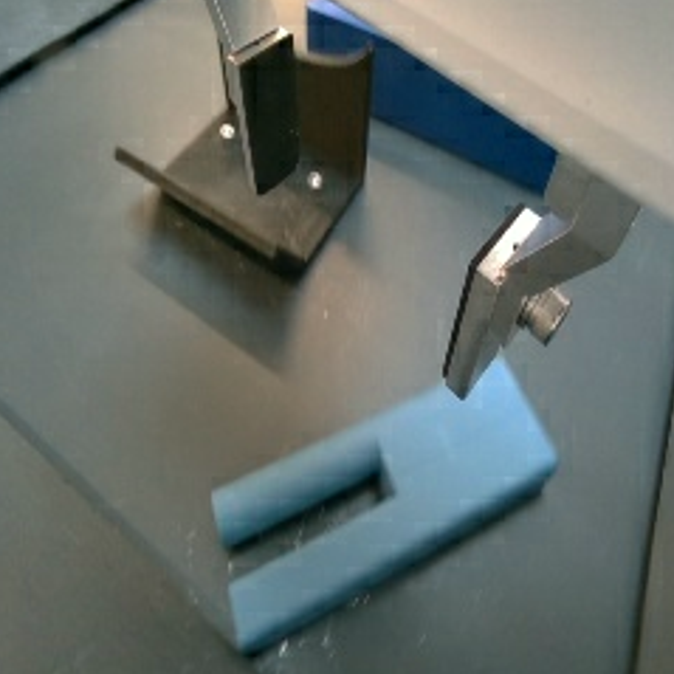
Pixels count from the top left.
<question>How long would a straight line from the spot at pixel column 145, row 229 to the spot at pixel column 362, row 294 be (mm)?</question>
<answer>147</answer>
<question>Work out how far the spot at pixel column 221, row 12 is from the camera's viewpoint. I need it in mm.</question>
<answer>135</answer>
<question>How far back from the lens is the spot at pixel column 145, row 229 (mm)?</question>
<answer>288</answer>
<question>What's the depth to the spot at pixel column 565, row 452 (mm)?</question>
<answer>223</answer>
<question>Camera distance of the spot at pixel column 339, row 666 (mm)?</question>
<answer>178</answer>
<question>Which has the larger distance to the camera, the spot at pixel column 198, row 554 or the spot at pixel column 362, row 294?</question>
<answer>spot at pixel column 362, row 294</answer>
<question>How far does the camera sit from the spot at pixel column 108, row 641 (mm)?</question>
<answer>152</answer>
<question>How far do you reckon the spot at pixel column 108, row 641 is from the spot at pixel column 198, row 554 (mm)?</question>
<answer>48</answer>
